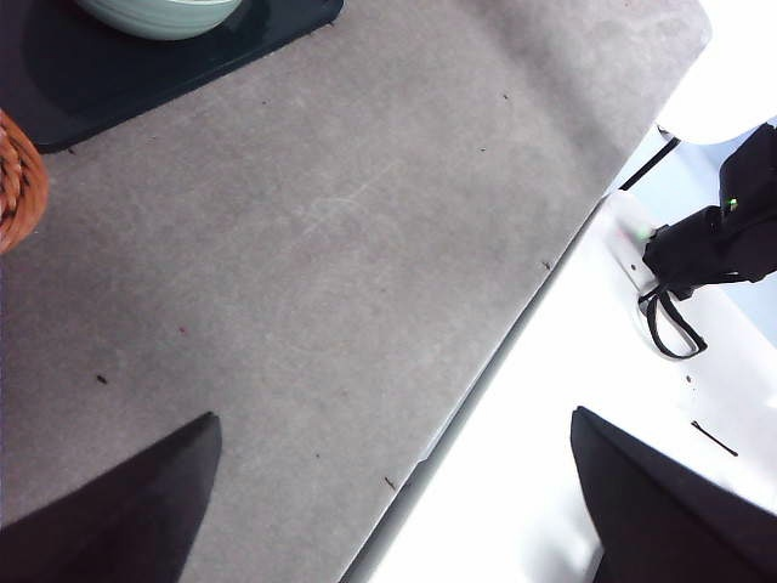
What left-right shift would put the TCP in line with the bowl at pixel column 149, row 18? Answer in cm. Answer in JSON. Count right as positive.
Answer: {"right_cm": -13.0}
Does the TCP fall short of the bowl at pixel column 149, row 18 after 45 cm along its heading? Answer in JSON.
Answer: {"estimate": false}
